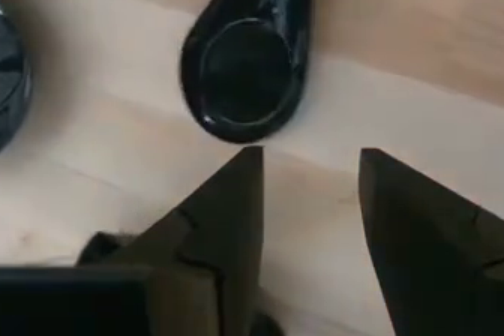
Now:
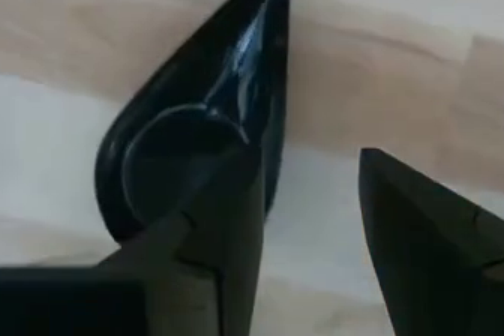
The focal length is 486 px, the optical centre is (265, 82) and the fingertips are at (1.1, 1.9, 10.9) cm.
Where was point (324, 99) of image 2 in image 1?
[349, 17]
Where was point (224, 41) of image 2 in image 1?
out of view
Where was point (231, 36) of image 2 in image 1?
out of view
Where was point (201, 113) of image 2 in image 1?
[258, 24]
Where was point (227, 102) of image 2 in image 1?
[271, 18]
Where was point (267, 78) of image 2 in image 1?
out of view
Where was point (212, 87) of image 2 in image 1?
[258, 6]
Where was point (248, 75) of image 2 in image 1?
out of view
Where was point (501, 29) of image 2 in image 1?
out of view
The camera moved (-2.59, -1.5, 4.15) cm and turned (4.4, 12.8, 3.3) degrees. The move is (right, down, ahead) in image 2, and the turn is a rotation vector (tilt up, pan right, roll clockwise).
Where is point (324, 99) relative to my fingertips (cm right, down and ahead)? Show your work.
Same point in image 1: (349, 17)
Lens distortion: small
Without the rotation = (349, 17) rotated by (-4.4, -12.8, -3.3) degrees = (237, 54)
Disparity in x = 237 - 324 = -87 px
Pixels from centre = 237 - 265 = -28 px
Depth = (focal length · move right - pixels from centre · move ahead) / disparity = (486 · (-2.59) - (-28) · 4.15) / (-87) = (-1258.74 - (-116.2)) / (-87) = -1142.54 / (-87) = 13.1 cm
Right of the camera = (x - centre x) · depth / focal length = (324 - 265) · 13.1 / 486 = 1.6 cm
Down from the camera = (y - centre y) · depth / focal length = (99 - 82) · 13.1 / 486 = 0.5 cm
From the fingertips = (right, down, depth) - fingertips = (1.6, 0.5, 13.1) - (1.1, 1.9, 10.9) = (0.5, -1.4, 2.2) cm
Between the fingers? no
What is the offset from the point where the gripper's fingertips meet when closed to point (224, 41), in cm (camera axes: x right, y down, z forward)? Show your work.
Same point in image 1: out of view, so can't triangulate
Estimated depth ≈ 12.5 cm
Right of the camera = (x - centre x) · depth / focal length = (224 - 265) · 12.5 / 486 = -1.1 cm
Down from the camera = (y - centre y) · depth / focal length = (41 - 82) · 12.5 / 486 = -1.1 cm
From the fingertips = (right, down, depth) - fingertips = (-1.1, -1.1, 12.5) - (1.1, 1.9, 10.9) = (-2.2, -3.0, 1.6) cm
Between the fingers? no
